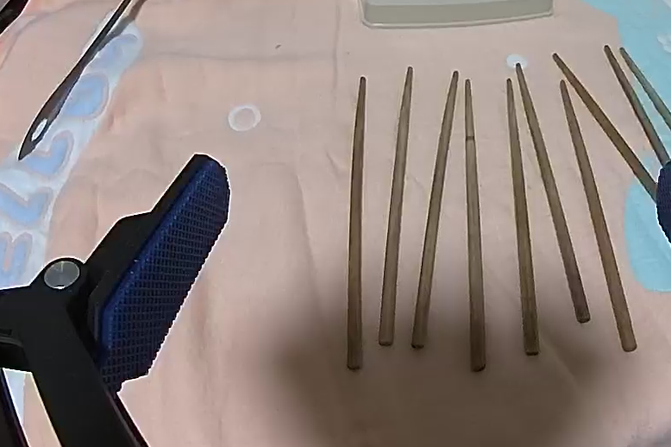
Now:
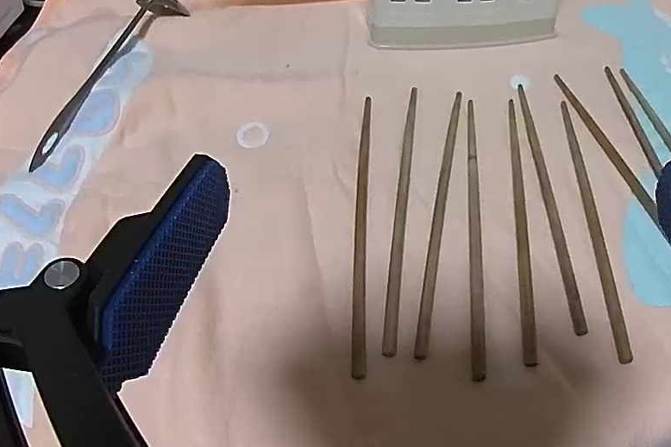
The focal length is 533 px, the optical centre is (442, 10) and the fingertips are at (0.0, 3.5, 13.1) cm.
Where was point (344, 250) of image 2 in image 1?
[339, 238]
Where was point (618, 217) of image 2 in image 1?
[620, 199]
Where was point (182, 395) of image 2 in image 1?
[174, 392]
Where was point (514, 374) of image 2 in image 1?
[514, 364]
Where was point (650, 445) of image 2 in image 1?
[653, 435]
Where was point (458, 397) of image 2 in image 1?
[457, 388]
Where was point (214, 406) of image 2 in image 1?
[206, 402]
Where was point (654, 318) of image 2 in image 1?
[656, 305]
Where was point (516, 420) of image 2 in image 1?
[516, 411]
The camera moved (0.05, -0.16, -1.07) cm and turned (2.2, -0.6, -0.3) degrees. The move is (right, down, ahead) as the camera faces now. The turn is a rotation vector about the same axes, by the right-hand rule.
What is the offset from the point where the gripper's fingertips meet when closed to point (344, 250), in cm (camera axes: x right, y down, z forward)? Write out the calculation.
In image 1: (339, 238)
Lens distortion: too large to triangulate
Depth by eye ≈ 29.7 cm
Right of the camera ≈ -5.9 cm
Down from the camera ≈ 14.6 cm
From the fingertips = (right, down, depth) − fingertips = (-5.9, 14.6, 29.7) − (0.0, 3.5, 13.1) = (-5.9, 11.1, 16.6) cm
Between the fingers? no
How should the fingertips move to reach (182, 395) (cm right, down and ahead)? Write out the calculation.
In image 1: (174, 392)
Lens distortion: too large to triangulate
Depth by eye ≈ 19.2 cm
Right of the camera ≈ -13.2 cm
Down from the camera ≈ 19.5 cm
From the fingertips = (right, down, depth) − fingertips = (-13.2, 19.5, 19.2) − (0.0, 3.5, 13.1) = (-13.2, 16.0, 6.1) cm
Between the fingers? no
